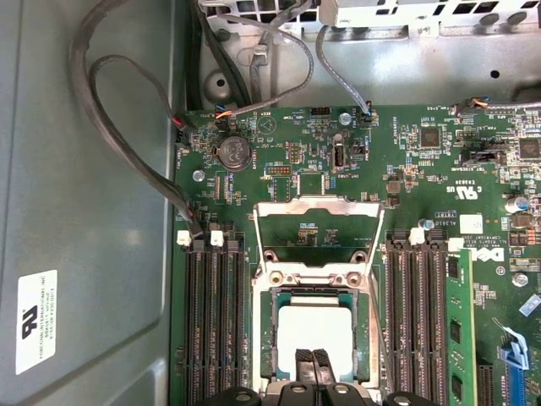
Operator: How far is the spot at pixel <401, 66> from where the picture was taken?
Robot: About 0.228 m
Operator: I want to know how far the socketed cpu @ <314, 329> is from the camera.
Robot: About 0.196 m
Operator: As seen in the photo, which lies farther from the camera: the spot at pixel <26, 298> or the spot at pixel <191, 372>?
Robot: The spot at pixel <191, 372>
Operator: Tell me the distance from the camera to the spot at pixel <357, 89>.
Robot: About 0.230 m
Operator: Tell me the distance from the camera to the spot at pixel <300, 143>.
Robot: About 0.216 m
Operator: How far does the camera sit from the spot at pixel <456, 29>?
Robot: About 0.227 m
